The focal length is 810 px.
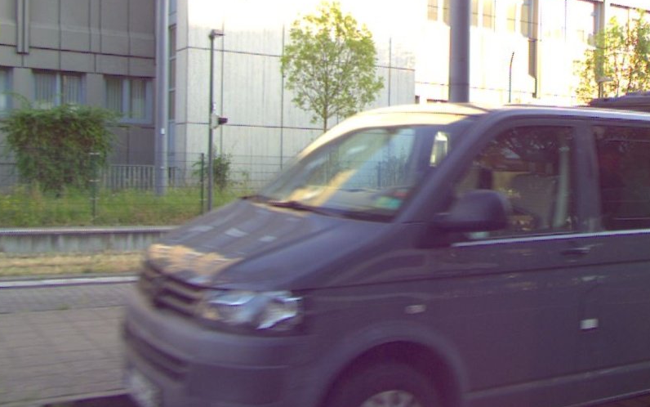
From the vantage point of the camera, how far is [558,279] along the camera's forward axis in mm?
4177

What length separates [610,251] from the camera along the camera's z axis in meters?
4.39

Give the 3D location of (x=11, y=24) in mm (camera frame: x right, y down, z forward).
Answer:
(-9741, -5392, 26248)

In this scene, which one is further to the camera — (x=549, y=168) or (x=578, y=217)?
(x=549, y=168)

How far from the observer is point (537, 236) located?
13.7ft

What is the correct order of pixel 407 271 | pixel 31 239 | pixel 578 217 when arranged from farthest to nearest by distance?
pixel 31 239
pixel 578 217
pixel 407 271

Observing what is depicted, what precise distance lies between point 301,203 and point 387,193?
0.54 metres

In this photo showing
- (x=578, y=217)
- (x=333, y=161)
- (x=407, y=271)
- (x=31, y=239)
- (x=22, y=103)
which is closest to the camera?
(x=407, y=271)

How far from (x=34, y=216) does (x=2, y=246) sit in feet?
10.5

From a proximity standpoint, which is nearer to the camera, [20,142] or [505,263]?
[505,263]

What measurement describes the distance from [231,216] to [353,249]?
1002 mm

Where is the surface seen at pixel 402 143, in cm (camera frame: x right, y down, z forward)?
(44, -32, 448)

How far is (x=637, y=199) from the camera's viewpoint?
4664 mm

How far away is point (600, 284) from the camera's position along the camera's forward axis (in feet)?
14.2

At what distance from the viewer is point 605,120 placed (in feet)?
14.6

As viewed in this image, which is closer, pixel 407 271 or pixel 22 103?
pixel 407 271

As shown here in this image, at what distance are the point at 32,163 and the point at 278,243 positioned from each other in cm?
2064

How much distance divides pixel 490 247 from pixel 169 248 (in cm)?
165

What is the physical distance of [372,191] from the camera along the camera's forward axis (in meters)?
4.13

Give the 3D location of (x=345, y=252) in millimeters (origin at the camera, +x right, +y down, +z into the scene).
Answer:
(100, 207, 3633)

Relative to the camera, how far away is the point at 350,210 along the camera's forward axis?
393 cm

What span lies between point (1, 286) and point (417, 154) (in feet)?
20.6

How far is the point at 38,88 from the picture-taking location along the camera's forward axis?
27.3 metres
